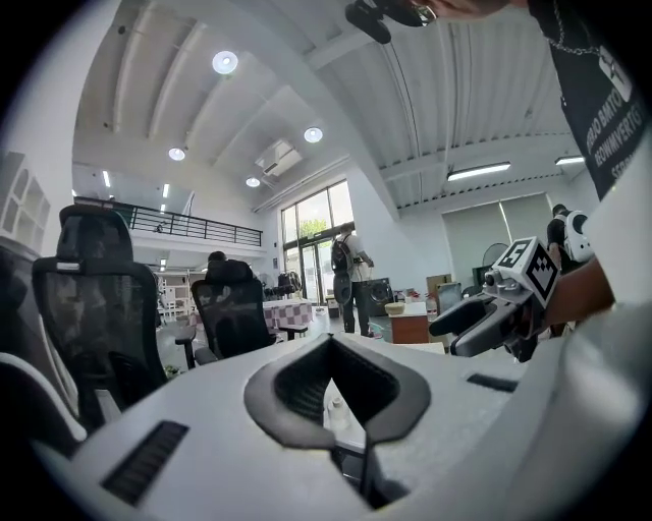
spatial distance the spot at 231,186 to the spot at 197,266 (cm) ... 381
Euclidean the spot at 382,268–the spot at 432,197 (cm) ... 235
the spot at 261,332 depth (cm) ... 105
camera range to the spot at 432,197 (cm) ... 344
